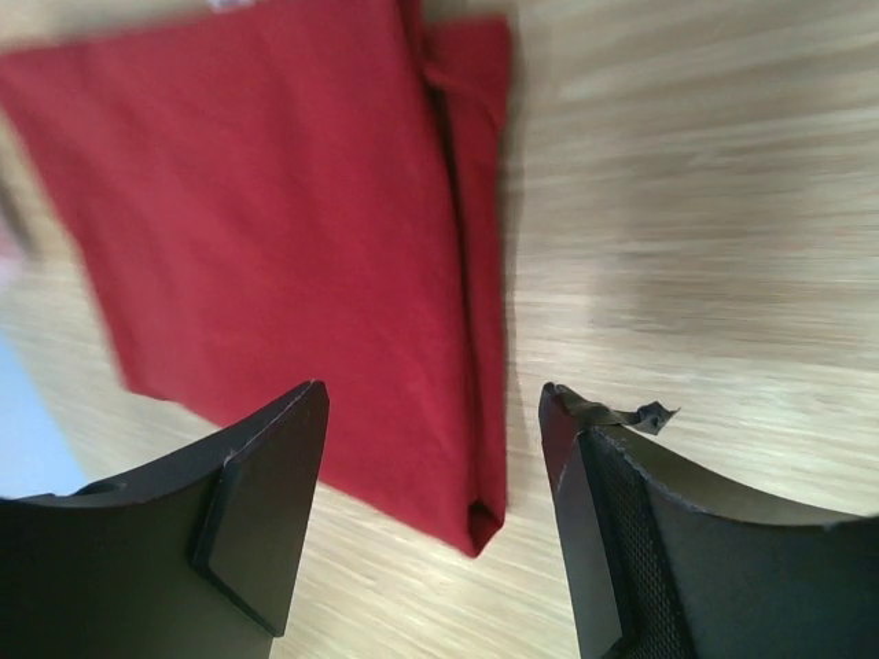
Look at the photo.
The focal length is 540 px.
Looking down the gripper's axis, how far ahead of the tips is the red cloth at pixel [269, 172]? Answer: Roughly 8.3 cm.
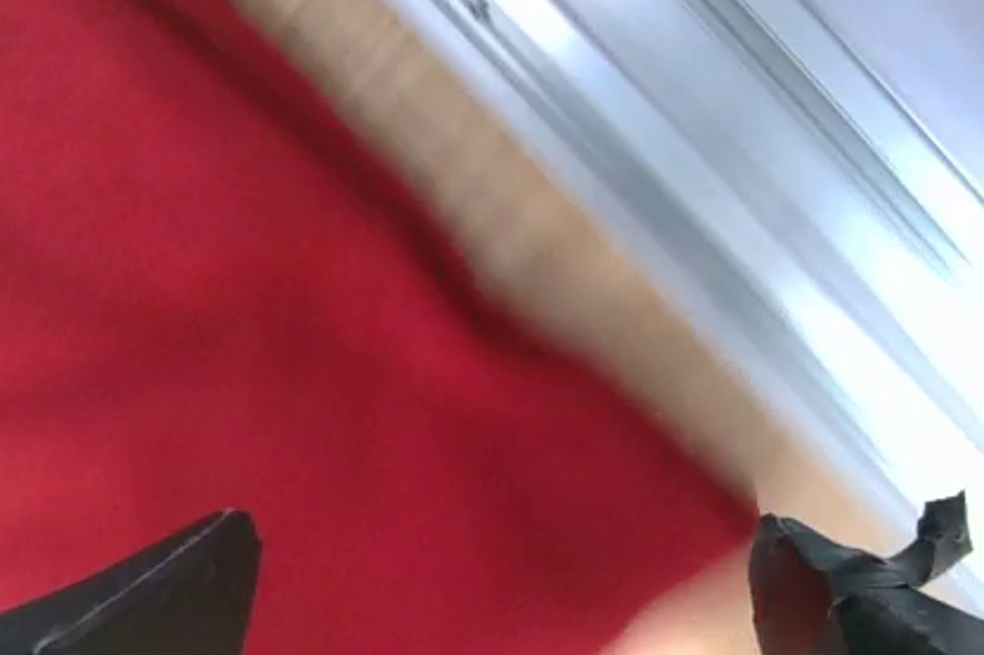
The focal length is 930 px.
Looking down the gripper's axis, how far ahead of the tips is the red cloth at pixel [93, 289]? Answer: Roughly 9.3 cm.
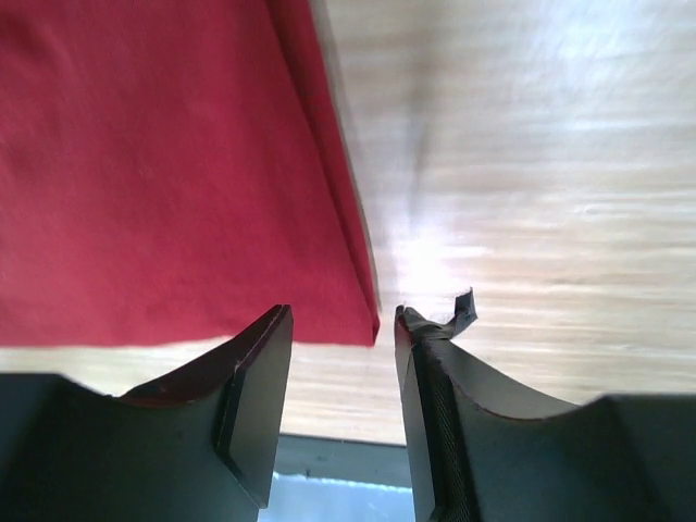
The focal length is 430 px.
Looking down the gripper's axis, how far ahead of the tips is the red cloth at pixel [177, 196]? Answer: Roughly 4.5 cm.
